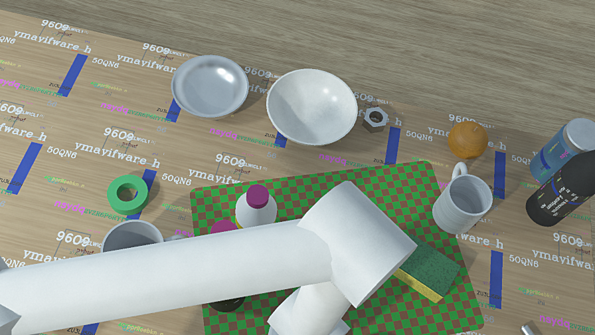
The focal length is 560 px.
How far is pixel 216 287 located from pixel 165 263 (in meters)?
0.04

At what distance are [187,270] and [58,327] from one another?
0.11 metres

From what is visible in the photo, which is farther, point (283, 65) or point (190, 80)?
point (283, 65)

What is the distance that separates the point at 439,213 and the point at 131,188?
48.7 centimetres

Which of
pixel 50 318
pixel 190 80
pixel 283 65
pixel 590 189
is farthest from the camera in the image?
pixel 283 65

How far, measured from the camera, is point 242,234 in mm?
451

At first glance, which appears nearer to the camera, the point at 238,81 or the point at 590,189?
the point at 590,189

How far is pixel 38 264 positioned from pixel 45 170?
1.583 feet

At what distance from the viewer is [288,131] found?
3.144 ft

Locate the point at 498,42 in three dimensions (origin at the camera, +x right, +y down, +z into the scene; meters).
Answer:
(0.826, -0.515, 2.323)

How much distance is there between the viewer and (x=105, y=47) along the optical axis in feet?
3.33

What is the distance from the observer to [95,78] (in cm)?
98.0

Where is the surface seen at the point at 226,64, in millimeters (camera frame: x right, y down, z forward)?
(-124, -180, 989)

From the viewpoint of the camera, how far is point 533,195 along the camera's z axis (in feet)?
3.04

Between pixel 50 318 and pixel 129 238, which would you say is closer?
pixel 50 318

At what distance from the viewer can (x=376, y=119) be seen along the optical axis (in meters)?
1.00

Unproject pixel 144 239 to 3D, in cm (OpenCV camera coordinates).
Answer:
(-22.5, 10.6, 83.1)

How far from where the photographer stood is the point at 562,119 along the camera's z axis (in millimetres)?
2163

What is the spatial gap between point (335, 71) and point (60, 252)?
4.944 feet

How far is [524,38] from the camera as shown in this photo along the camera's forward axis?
7.709 ft

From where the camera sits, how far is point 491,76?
7.318 ft

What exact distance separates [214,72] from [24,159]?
34.1cm

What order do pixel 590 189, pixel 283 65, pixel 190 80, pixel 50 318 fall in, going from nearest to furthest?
pixel 50 318 < pixel 590 189 < pixel 190 80 < pixel 283 65
